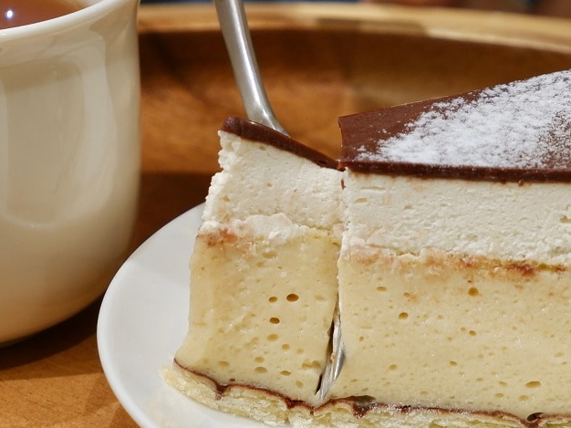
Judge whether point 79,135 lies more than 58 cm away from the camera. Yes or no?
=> No.
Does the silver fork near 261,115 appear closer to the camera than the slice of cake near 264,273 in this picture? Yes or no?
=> No.
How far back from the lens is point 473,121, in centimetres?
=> 26.9 cm.
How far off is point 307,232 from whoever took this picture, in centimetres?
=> 26.8 cm.
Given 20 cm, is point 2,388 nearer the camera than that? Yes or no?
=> No.
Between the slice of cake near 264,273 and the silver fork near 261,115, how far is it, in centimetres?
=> 6.0 cm.
